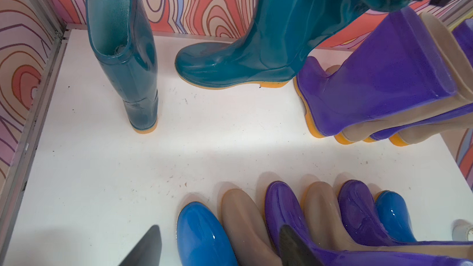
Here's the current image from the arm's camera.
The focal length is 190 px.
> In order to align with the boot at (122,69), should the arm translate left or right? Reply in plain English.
The boot at (122,69) is positioned to the gripper's left.
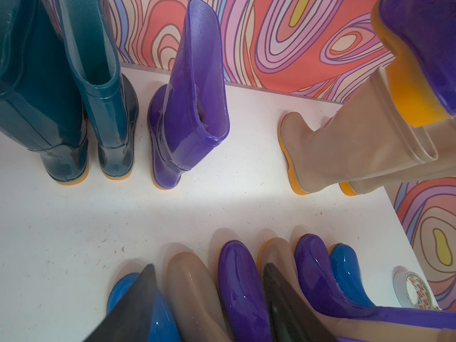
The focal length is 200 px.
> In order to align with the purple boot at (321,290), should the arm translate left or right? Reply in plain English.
The purple boot at (321,290) is positioned to the gripper's right.
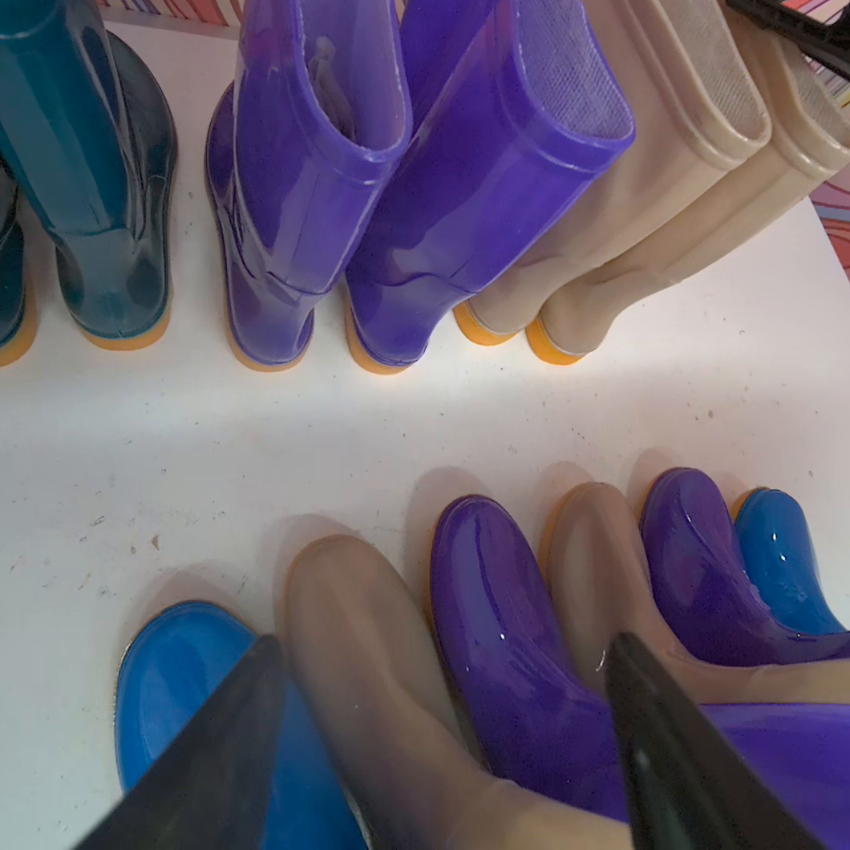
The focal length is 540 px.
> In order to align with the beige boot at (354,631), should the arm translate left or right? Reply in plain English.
The beige boot at (354,631) is positioned to the gripper's left.
